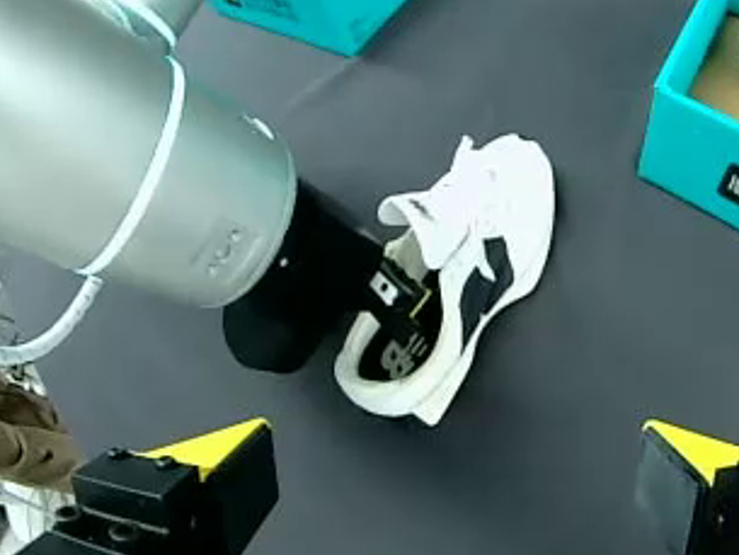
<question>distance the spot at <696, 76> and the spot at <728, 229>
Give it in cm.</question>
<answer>19.2 cm</answer>
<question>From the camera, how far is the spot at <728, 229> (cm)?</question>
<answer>40.1 cm</answer>
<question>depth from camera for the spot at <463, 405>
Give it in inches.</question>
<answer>17.6 in</answer>
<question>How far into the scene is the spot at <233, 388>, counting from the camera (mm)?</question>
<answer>542 mm</answer>
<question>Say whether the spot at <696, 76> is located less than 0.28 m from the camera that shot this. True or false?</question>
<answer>false</answer>
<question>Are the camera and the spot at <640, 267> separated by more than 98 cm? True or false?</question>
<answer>false</answer>
